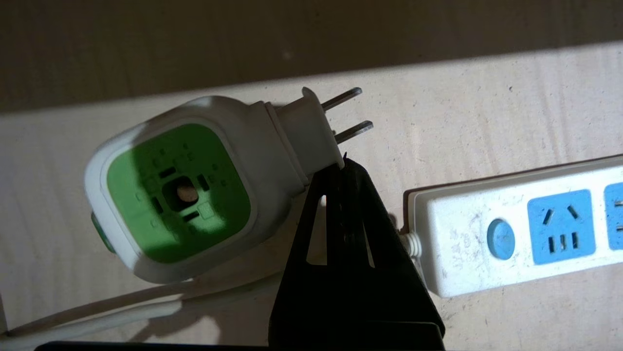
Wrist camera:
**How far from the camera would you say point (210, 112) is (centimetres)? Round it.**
11

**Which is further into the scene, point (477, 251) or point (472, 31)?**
point (472, 31)

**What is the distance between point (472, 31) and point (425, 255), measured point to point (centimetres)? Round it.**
13

